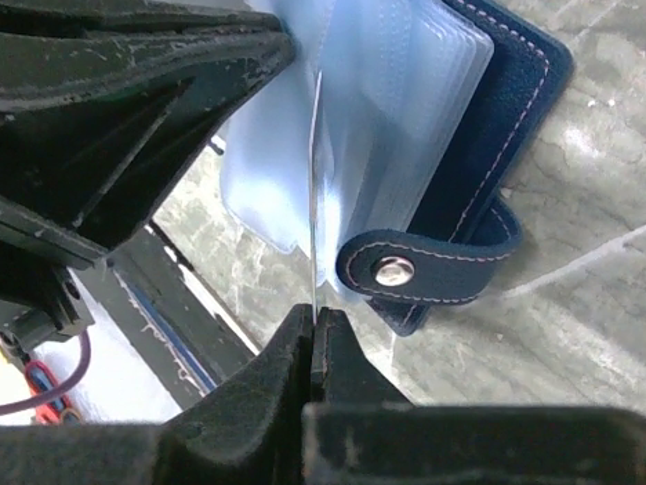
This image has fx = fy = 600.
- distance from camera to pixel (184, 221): 29.0cm
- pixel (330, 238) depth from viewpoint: 17.6cm
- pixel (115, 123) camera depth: 14.7cm
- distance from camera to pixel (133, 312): 37.5cm
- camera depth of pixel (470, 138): 14.5cm
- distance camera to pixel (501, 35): 13.1cm
